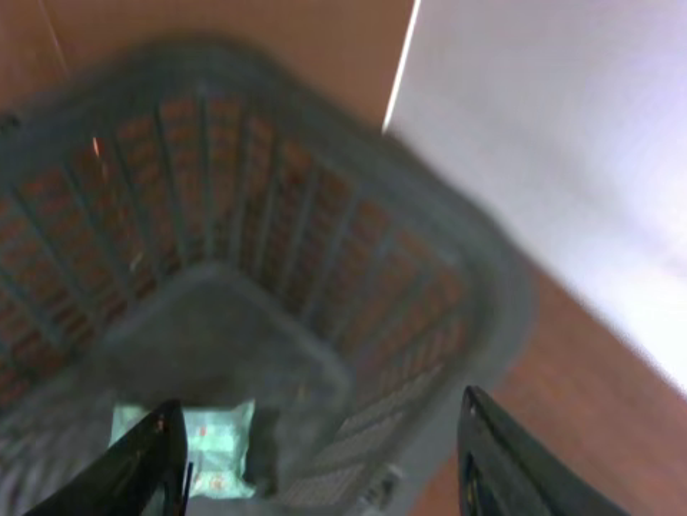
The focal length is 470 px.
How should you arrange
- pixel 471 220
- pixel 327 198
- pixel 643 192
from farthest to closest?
pixel 643 192 > pixel 327 198 > pixel 471 220

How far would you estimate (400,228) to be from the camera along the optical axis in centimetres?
31.3

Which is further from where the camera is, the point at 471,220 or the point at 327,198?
the point at 327,198

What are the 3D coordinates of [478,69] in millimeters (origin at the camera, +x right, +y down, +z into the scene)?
(160, -224, 562)

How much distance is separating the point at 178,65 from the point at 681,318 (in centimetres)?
57.1

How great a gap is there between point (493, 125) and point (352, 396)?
1.218 ft

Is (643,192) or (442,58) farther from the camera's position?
(442,58)

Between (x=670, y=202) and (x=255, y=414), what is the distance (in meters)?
0.458

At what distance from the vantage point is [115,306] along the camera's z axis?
0.426 meters

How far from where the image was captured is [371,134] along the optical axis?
30.5 cm

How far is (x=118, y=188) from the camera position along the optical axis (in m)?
0.344

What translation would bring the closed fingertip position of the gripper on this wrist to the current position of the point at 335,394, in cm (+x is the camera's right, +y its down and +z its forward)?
(-0.1, 10.0, 36.1)

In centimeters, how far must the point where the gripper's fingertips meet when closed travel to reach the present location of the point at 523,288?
19.2

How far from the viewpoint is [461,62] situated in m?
0.573

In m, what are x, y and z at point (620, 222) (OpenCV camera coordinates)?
(0.304, -0.039, 0.530)

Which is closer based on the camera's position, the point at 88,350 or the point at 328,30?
the point at 88,350

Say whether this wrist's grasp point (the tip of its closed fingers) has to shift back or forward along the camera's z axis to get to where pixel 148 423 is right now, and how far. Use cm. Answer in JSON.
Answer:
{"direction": "back", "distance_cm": 1.8}

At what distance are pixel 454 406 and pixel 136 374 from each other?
327 mm

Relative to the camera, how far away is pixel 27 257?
314 millimetres

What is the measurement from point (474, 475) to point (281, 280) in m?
0.394

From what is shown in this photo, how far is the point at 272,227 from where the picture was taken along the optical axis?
40.9 centimetres

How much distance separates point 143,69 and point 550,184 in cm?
46.5

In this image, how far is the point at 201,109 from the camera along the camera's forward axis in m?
0.348

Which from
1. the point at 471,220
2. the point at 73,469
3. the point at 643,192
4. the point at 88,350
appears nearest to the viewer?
the point at 471,220

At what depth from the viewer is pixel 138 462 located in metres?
0.068

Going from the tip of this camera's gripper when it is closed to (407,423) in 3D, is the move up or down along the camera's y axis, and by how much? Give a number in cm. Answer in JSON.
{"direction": "down", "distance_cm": 4.7}

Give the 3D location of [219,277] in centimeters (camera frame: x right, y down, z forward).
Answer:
(-13.4, 2.1, 49.5)
